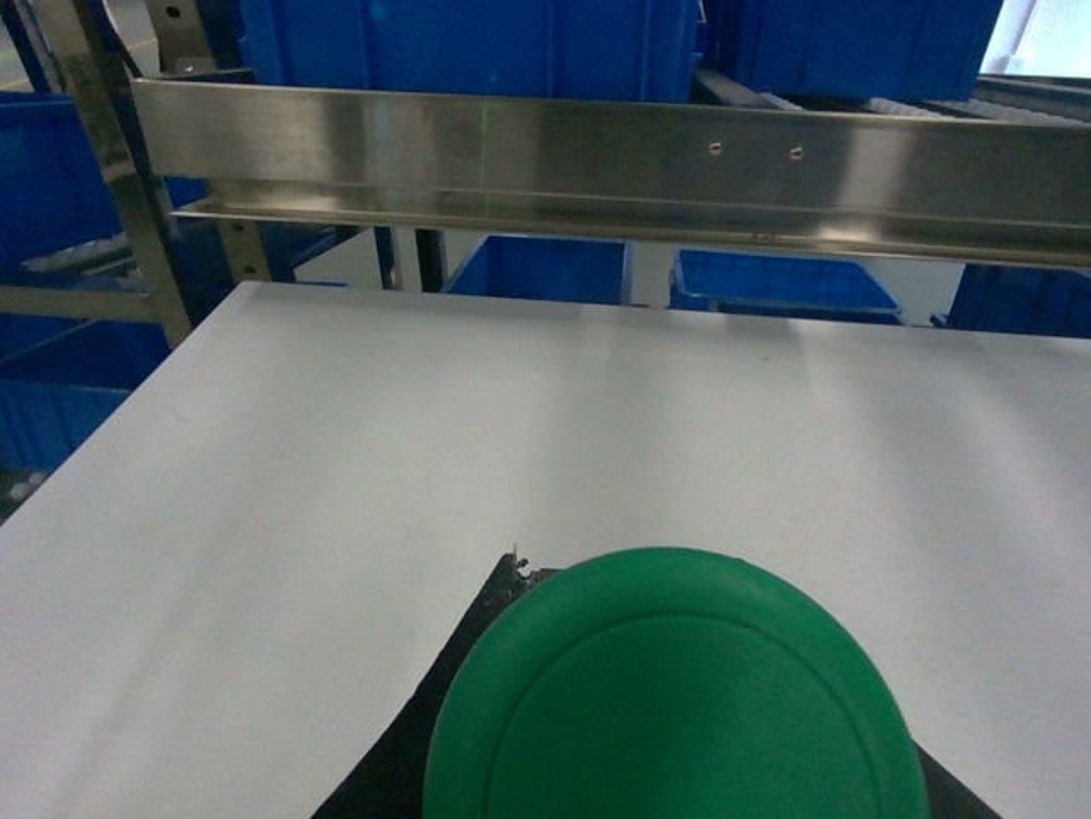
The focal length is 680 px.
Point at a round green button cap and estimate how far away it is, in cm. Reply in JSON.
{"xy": [677, 688], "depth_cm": 6.6}
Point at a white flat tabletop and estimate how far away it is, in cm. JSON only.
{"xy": [513, 429], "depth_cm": 49.9}
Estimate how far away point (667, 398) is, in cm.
53.0
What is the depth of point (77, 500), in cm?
43.5
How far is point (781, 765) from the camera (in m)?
0.062
